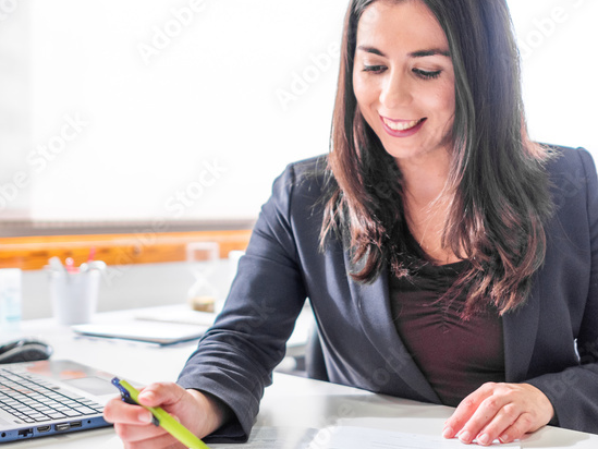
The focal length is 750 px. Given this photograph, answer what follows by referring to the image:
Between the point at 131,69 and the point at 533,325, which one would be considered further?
the point at 131,69

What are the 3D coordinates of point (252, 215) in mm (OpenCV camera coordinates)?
(-160, -32, 2538)

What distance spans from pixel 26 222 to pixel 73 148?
0.81 feet

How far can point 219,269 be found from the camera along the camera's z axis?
2.41 meters

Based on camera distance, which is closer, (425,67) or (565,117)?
(425,67)

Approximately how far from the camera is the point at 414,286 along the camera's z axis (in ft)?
4.17

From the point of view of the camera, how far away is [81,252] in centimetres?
206

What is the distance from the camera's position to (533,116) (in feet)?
9.21

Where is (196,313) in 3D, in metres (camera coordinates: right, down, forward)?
(-0.26, 0.22, 1.88)

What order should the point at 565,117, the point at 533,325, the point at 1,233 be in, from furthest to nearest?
1. the point at 565,117
2. the point at 1,233
3. the point at 533,325

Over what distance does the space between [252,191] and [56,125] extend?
0.76 m

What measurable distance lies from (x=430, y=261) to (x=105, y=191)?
1.16 metres

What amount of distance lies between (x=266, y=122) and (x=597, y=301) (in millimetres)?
1551

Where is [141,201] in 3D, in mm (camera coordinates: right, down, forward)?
(-475, -70, 2226)

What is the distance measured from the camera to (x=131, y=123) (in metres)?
2.19

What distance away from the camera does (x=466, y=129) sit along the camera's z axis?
125 cm

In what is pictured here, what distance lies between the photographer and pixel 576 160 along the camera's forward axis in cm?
134

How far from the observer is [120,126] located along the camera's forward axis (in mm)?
2163

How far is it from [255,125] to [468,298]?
1469 millimetres

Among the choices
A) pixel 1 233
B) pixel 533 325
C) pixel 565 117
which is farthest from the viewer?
pixel 565 117

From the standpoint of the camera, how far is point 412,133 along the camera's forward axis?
1.28 m

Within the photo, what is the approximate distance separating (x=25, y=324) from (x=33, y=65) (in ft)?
2.24

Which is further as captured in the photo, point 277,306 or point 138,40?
point 138,40
